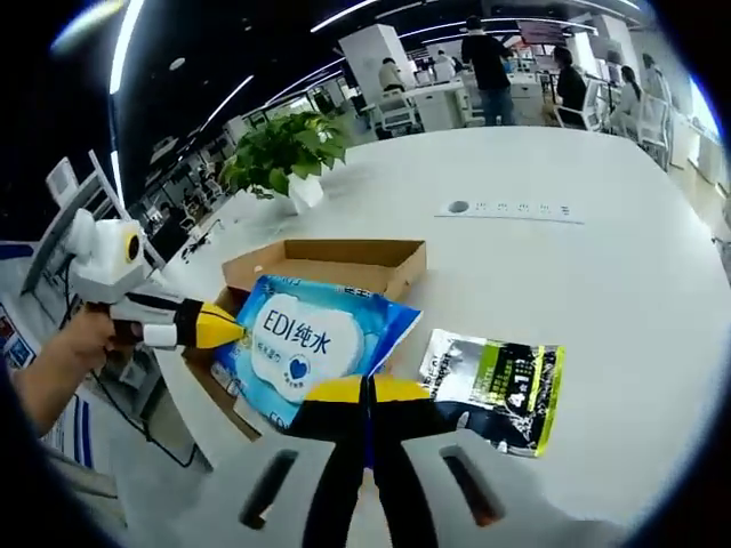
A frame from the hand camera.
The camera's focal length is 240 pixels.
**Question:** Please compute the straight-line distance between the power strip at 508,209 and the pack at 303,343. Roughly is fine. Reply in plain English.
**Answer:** In the real scene, the power strip at 508,209 and the pack at 303,343 are separated by 40 centimetres, point to point.

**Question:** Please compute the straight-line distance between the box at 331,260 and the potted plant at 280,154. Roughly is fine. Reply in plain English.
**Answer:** In the real scene, the box at 331,260 and the potted plant at 280,154 are separated by 34 centimetres, point to point.

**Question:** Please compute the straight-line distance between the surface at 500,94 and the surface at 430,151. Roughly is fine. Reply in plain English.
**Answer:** In the real scene, the surface at 500,94 and the surface at 430,151 are separated by 208 centimetres, point to point.

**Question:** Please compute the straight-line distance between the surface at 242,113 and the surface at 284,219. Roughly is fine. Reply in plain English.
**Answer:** In the real scene, the surface at 242,113 and the surface at 284,219 are separated by 653 centimetres, point to point.

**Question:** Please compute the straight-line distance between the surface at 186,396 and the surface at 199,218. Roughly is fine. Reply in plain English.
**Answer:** In the real scene, the surface at 186,396 and the surface at 199,218 are separated by 556 centimetres, point to point.

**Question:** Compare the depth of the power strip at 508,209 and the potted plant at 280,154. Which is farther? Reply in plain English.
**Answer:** Of the pair the power strip at 508,209 and the potted plant at 280,154, the one farther out is the potted plant.

